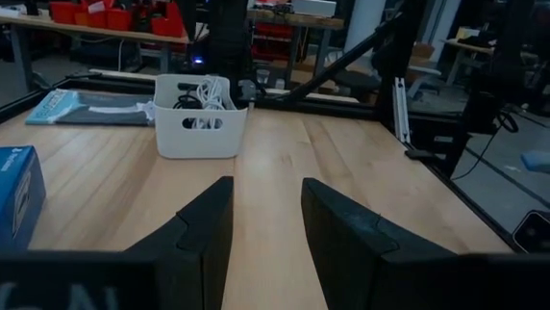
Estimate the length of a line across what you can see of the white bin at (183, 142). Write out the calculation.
True size: about 12.5 cm
Edges: (156, 116), (245, 116)
Apparent size = 245 - 156 = 89 px
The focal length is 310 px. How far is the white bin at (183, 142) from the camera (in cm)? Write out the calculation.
Depth = focal length * true size / apparent size = 310 * 12.5 / 89 = 43.5 cm
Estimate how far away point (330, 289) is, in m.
0.08
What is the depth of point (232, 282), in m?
0.28
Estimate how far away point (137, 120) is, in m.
0.56
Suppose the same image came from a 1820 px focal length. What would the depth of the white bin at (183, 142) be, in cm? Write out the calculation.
Depth = focal length * true size / apparent size = 1820 * 12.5 / 89 = 255.6 cm
